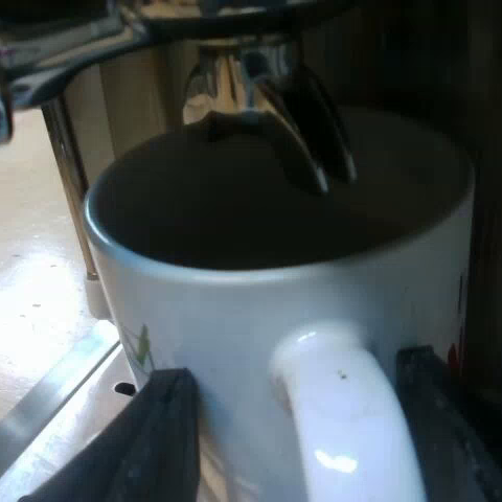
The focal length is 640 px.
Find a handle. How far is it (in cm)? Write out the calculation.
Location: (351, 439)
Edge pixels: (297, 435), (399, 407)
Apparent size = sqrt((399 - 297)^2 + (435 - 407)^2) = 106 px
Physical size ≈ 1.6 cm
Distance from the camera = focal length * physical size / apparent size = 640 * 1.6 / 106 = 9.7 cm
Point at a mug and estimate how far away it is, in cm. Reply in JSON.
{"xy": [242, 314], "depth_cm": 11.0}
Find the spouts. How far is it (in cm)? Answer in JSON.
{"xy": [310, 136], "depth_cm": 12.0}
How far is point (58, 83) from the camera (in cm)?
9.6
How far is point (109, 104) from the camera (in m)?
0.183
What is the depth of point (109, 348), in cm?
24.3
